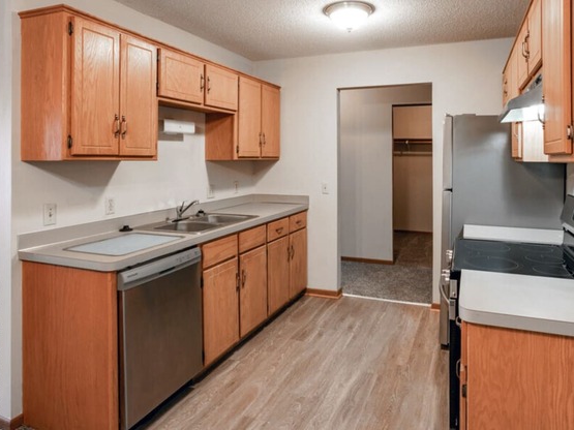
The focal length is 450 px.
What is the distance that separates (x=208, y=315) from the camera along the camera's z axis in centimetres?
278

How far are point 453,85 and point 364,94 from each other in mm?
1974

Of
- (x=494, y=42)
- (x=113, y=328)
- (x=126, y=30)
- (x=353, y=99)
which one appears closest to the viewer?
(x=113, y=328)

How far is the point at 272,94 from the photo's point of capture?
14.1 feet

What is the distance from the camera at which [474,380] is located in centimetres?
136

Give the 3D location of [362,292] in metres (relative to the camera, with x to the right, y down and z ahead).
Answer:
(0.78, 0.80, 4.62)

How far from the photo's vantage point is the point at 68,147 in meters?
2.19

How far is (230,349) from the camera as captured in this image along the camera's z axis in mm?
3111

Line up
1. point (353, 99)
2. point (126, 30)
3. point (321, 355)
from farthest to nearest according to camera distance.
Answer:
point (353, 99), point (321, 355), point (126, 30)

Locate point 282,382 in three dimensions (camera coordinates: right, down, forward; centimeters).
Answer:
(-3, 103, 274)

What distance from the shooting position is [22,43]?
2.22 m

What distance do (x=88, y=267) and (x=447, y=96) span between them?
10.6 ft

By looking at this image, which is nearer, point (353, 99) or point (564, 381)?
point (564, 381)

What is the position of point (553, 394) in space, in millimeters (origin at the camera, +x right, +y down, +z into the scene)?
(766, 515, 1273)

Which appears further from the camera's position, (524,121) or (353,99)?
(353,99)

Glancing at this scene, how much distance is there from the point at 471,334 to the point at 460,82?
10.0 feet

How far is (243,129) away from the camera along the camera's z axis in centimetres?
381

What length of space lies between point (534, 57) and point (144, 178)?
2426mm

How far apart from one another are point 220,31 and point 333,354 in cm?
260

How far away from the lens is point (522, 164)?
2905 mm

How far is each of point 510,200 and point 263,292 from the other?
1.91 metres

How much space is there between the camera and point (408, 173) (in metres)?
7.98

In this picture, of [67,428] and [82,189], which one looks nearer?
[67,428]
